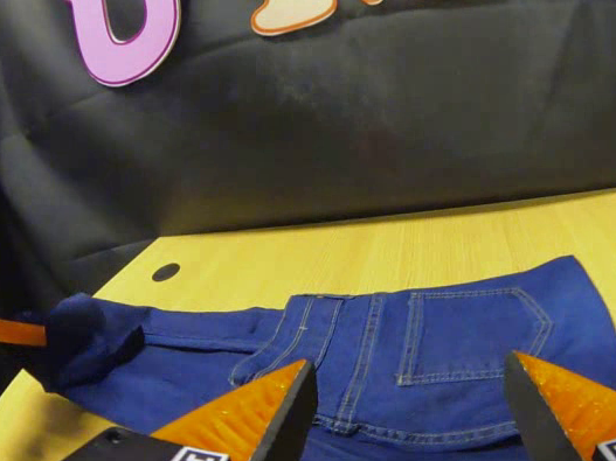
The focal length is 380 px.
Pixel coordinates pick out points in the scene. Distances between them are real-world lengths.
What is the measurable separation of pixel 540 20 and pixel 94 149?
0.80 meters

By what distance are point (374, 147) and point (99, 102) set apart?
0.52 meters

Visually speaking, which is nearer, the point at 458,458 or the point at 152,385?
the point at 458,458

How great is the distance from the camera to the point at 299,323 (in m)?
0.39

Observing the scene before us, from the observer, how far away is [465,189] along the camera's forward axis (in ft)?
1.66

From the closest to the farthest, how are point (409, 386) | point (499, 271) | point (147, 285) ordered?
point (409, 386), point (499, 271), point (147, 285)

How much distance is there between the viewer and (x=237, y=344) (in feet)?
1.26

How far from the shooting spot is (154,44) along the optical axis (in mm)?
477

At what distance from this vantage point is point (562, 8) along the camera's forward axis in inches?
12.22

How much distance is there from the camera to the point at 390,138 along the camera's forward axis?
1.610 feet

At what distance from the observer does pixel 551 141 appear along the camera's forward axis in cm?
42.2

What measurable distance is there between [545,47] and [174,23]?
20.76 inches

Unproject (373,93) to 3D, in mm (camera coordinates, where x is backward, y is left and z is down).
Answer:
(-458, -80, -205)

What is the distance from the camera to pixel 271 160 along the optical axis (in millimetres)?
562

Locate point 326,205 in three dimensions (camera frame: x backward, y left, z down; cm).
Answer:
(-59.0, -2.9, -4.4)

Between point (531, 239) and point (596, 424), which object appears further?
point (531, 239)

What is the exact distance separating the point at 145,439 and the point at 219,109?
20.71 inches

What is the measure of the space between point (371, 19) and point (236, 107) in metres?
0.24

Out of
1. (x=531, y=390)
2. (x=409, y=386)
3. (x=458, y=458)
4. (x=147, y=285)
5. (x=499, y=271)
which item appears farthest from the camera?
(x=147, y=285)

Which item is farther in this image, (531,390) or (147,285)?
(147,285)

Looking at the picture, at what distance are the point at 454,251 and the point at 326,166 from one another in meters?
0.23

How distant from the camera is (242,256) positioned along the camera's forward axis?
0.60 metres

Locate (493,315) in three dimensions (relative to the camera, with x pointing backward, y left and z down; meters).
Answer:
(-0.304, -0.166, 0.093)
